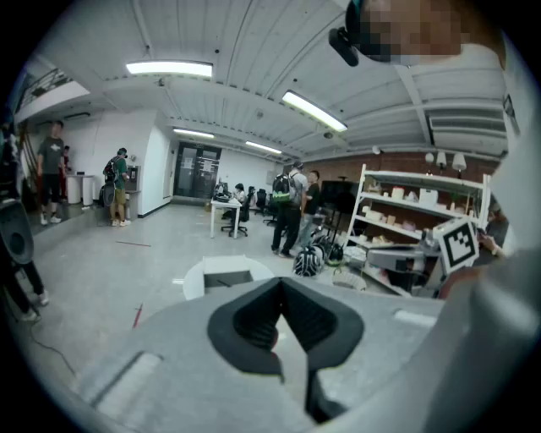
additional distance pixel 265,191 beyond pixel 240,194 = 2.02 metres
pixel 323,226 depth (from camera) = 3.66 metres
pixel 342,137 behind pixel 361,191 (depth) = 0.71 metres
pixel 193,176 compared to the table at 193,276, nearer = the table at 193,276
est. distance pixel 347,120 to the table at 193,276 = 3.37 metres
